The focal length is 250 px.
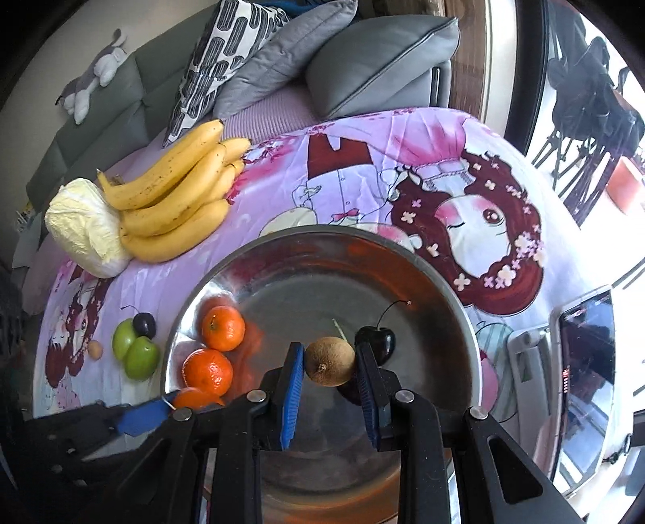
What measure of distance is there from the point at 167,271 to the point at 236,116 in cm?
39.1

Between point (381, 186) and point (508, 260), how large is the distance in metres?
0.148

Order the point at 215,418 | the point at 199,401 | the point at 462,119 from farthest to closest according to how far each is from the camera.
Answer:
the point at 462,119, the point at 199,401, the point at 215,418

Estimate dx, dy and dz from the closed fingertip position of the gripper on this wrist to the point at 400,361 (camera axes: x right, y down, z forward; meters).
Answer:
(0.050, 0.018, 0.034)

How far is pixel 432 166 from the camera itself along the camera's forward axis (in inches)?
9.45

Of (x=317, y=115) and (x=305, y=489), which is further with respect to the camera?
(x=317, y=115)

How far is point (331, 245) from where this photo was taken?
0.194 meters

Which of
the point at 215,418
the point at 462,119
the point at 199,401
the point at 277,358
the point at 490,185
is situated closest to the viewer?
the point at 215,418

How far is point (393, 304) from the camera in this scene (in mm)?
180

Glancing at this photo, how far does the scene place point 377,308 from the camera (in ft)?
0.607

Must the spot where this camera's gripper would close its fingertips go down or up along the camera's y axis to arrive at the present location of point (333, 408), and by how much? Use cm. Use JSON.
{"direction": "down", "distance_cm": 5.1}

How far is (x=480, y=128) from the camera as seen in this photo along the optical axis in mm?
266

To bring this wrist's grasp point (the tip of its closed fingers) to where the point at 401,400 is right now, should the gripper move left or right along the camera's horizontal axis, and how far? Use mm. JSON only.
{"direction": "right", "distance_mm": 25}

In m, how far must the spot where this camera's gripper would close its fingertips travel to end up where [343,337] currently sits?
0.055

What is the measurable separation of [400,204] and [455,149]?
0.131 metres

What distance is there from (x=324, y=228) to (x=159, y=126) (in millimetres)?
1096

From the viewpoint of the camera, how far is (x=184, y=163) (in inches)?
8.73

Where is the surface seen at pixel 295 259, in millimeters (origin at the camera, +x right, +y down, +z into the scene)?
(-27, -21, 207)

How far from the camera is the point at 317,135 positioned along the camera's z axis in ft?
1.069

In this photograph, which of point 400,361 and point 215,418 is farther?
point 400,361

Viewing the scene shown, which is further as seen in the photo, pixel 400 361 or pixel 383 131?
pixel 383 131

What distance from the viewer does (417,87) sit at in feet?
1.035

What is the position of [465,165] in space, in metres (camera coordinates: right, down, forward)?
(0.159, -0.136, 0.229)

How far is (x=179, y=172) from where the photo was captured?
0.740 feet

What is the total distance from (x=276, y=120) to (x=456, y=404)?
501 mm

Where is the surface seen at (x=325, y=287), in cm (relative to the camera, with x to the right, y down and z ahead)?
(-0.2, 0.3, 20.4)

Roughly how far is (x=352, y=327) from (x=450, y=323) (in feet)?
0.241
